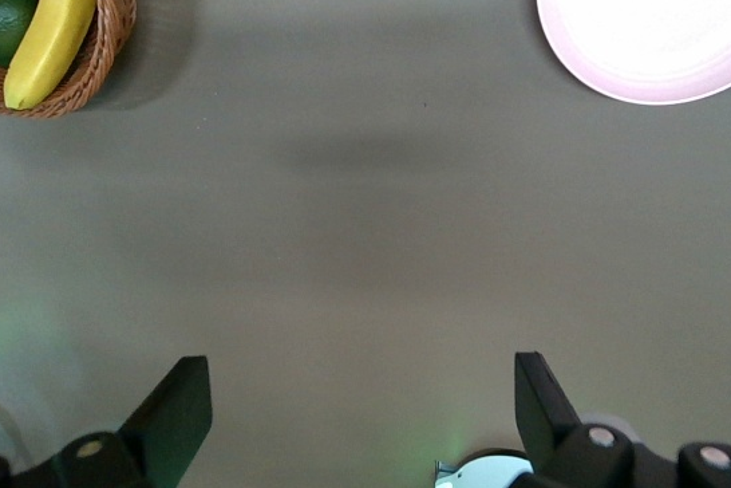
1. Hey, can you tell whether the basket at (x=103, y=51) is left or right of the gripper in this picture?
Left
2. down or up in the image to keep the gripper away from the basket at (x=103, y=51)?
Down
